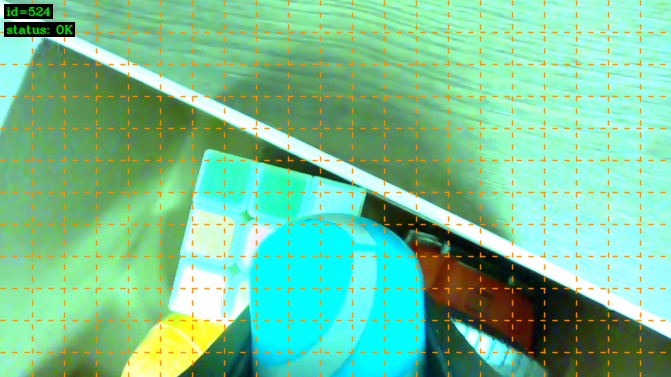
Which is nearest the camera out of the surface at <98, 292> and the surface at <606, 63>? surface at <606, 63>
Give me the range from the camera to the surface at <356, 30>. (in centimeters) 17.8
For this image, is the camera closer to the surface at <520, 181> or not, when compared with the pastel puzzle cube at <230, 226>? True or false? False
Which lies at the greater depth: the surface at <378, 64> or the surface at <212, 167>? surface at <378, 64>
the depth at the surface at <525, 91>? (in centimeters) 16.9
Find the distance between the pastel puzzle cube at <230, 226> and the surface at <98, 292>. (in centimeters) 12.6
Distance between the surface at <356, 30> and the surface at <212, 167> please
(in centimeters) 10.7
